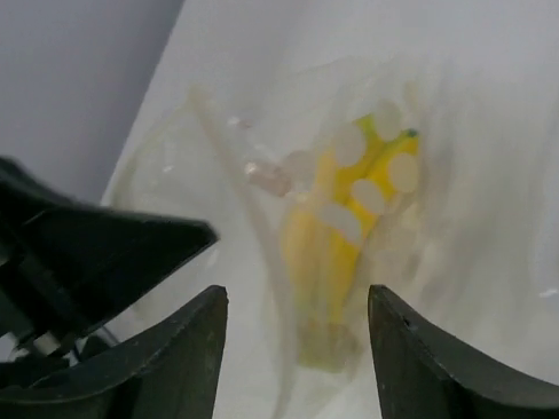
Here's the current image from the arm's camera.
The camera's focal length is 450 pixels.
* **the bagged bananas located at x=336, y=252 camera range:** 39.4 centimeters
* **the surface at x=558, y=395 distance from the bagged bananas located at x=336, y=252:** 33.4 centimeters
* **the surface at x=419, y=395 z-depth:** 8.6 centimeters
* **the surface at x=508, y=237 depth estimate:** 31.5 centimeters
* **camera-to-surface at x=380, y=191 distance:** 36.8 centimeters
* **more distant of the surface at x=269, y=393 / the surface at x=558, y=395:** the surface at x=269, y=393
